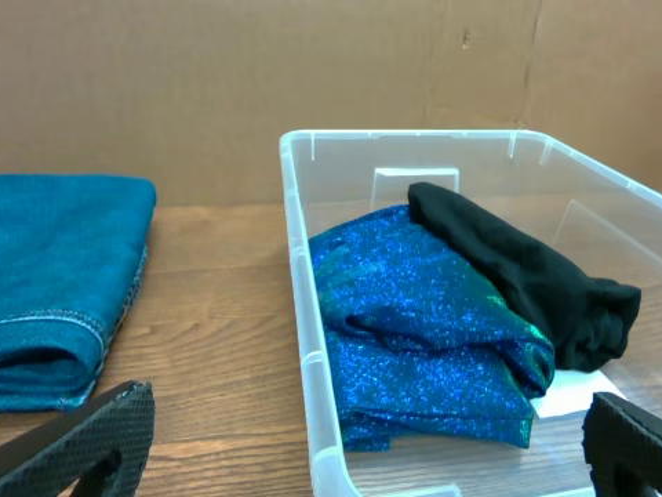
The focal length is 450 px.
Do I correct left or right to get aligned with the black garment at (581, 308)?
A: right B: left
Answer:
A: right
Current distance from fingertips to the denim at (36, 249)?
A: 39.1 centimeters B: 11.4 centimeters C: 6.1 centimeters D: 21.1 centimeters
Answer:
A: 39.1 centimeters
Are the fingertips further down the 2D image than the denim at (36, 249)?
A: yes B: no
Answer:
A: yes
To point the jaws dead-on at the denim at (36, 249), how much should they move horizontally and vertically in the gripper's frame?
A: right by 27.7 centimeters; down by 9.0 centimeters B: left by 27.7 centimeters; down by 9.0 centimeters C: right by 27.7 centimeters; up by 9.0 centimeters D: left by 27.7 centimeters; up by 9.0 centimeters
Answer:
B: left by 27.7 centimeters; down by 9.0 centimeters
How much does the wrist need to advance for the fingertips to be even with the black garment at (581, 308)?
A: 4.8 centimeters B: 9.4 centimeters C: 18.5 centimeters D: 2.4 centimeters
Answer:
C: 18.5 centimeters
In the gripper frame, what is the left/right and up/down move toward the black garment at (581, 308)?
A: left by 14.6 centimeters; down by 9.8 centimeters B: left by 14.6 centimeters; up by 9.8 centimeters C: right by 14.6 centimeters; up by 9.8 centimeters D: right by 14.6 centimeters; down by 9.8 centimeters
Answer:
D: right by 14.6 centimeters; down by 9.8 centimeters
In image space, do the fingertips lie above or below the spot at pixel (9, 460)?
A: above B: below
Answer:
A: above
